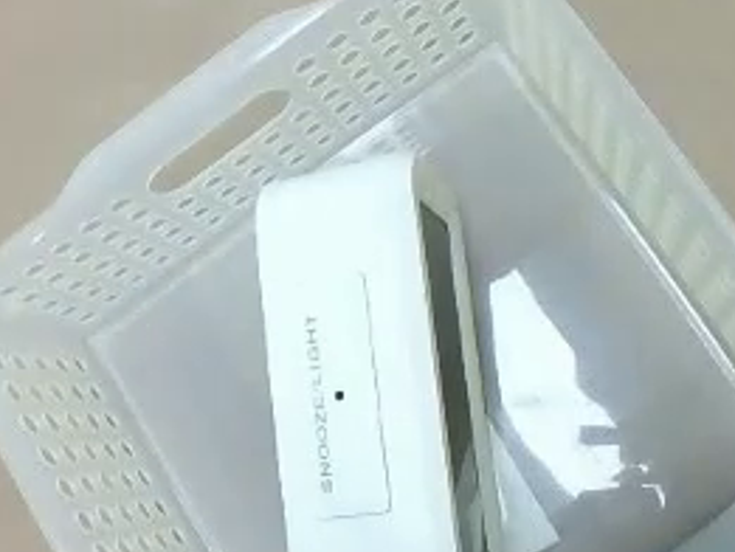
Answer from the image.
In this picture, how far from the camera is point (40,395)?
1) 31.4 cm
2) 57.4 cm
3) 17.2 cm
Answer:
1) 31.4 cm
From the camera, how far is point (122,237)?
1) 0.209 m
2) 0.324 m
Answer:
2) 0.324 m
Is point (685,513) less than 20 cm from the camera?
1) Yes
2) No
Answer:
2) No
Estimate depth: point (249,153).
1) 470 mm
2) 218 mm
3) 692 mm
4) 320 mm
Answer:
4) 320 mm
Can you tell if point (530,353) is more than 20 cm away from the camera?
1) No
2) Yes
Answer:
2) Yes
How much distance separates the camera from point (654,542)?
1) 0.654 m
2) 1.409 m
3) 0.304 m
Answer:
3) 0.304 m
